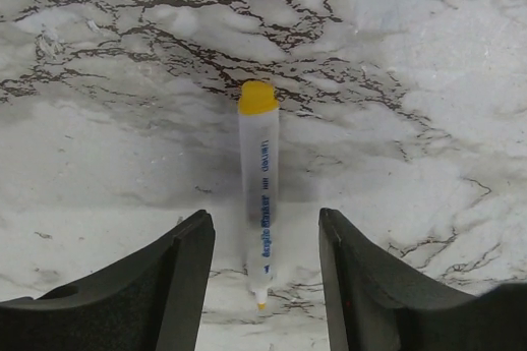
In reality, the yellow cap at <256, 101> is 0.011m wide.
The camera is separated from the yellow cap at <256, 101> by 0.126m.
